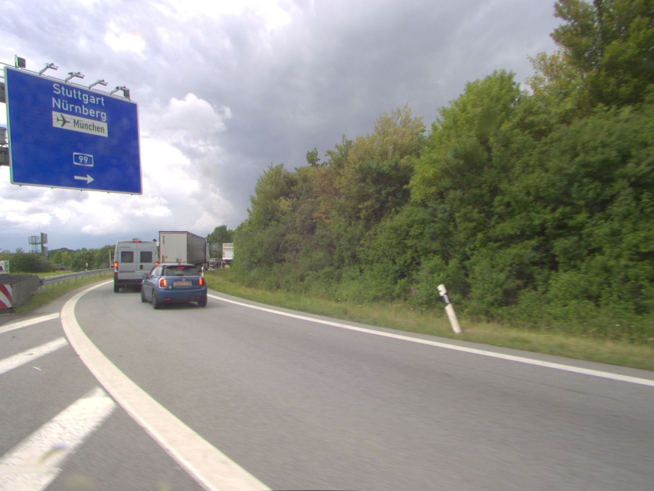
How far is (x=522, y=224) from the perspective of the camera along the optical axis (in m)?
11.0

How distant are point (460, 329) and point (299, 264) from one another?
1255 cm

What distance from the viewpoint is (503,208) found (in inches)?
449

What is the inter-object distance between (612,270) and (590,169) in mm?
2334

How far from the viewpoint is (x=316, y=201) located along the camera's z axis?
24387mm

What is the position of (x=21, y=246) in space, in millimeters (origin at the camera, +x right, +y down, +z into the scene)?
(-47152, 158, 59896)

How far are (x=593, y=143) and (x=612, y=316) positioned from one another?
3.84m

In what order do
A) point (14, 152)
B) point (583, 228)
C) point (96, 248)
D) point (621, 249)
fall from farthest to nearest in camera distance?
point (96, 248) > point (14, 152) > point (583, 228) > point (621, 249)

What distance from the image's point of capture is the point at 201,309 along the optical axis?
40.8 ft

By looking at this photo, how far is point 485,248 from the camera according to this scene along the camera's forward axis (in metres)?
12.3

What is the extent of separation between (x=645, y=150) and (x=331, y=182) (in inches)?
563

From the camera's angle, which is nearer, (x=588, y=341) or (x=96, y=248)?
(x=588, y=341)

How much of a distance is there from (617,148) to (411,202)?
7.47 metres

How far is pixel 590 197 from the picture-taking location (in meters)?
9.87

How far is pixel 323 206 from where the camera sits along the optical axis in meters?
21.8

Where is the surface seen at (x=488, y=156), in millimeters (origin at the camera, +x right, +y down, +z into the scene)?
(4813, -2542, 12255)

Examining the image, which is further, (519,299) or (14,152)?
(14,152)

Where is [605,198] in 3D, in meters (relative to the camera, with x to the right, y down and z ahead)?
(6.50, -1.05, 9.70)

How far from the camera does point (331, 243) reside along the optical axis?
780 inches

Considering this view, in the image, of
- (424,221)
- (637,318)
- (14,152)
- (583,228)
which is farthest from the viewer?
(14,152)

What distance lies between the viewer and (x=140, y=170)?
25.1 meters

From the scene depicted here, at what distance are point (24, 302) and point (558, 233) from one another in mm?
16922

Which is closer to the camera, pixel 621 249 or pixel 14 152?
pixel 621 249
